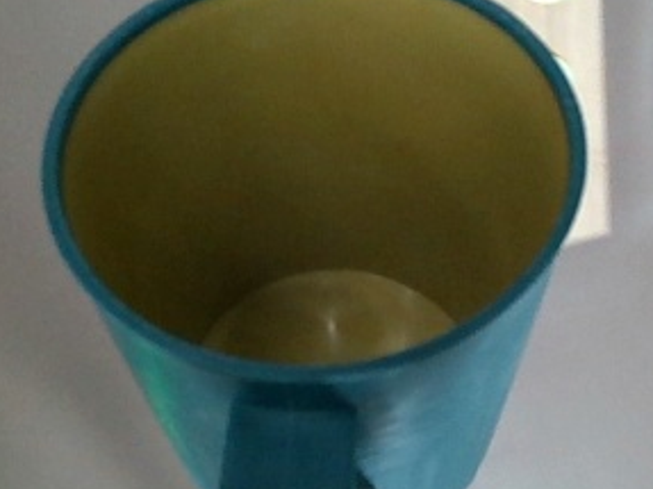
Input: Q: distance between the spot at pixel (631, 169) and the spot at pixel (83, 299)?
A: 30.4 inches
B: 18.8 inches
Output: B
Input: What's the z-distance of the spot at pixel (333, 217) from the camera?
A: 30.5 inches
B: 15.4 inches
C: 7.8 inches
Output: C
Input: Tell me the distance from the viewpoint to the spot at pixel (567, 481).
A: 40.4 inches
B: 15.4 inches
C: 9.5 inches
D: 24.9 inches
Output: A
